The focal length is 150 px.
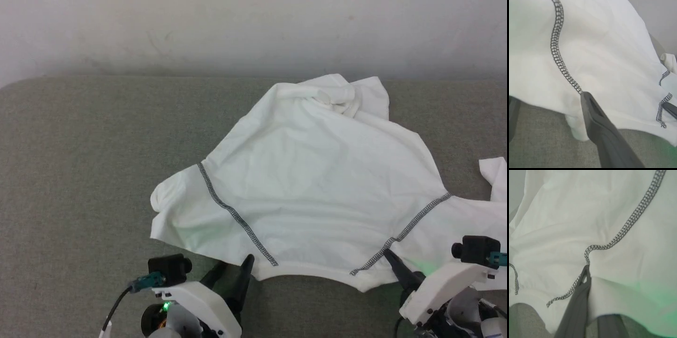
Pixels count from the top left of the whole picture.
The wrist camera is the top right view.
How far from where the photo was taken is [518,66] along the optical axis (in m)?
0.10

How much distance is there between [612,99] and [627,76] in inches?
1.92

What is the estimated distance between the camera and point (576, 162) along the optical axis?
12.7 centimetres

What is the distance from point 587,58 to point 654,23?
2.260 feet

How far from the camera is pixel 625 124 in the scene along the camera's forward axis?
0.17 metres

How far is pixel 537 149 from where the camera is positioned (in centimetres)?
10.2

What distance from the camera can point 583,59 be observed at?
0.513 feet

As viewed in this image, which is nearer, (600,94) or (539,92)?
(539,92)

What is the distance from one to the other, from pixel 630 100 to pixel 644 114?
1.06 inches

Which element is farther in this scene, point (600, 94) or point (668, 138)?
point (668, 138)

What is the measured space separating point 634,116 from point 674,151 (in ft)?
0.46

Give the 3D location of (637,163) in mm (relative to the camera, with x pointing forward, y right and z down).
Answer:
(66, 18, 32)

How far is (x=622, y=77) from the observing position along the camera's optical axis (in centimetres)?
19.9

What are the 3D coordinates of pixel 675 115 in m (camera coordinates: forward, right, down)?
(0.241, 0.114, 0.044)

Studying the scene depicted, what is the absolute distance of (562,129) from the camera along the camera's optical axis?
0.12 metres

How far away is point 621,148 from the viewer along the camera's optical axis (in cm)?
7.1

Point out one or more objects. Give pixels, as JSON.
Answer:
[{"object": "garment", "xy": [513, 28]}]

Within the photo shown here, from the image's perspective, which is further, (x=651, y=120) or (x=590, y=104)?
(x=651, y=120)
